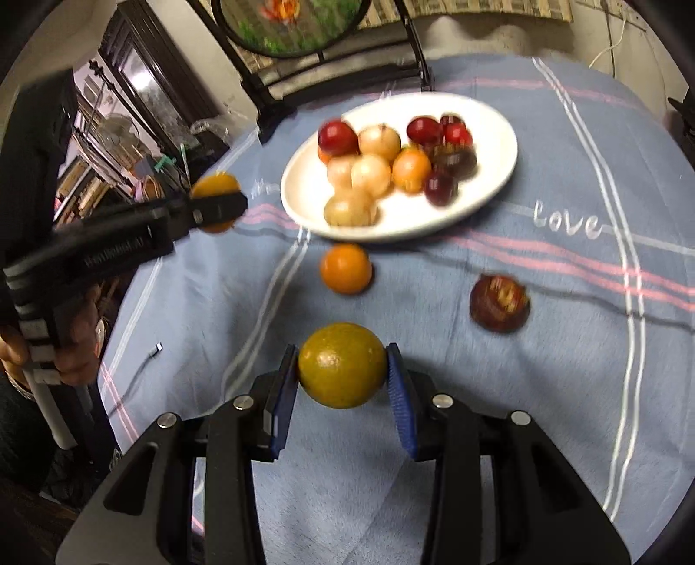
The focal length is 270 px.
To shrink the gap between the small orange located at column 346, row 265 and the bright orange round fruit located at column 220, row 183, which way in the picture should the small orange located at column 346, row 265 be slid, right or left? left
If the small orange located at column 346, row 265 is pushed straight away from the bright orange round fruit located at column 220, row 183, which way does the small orange located at column 346, row 265 slide in the image, right or left? right
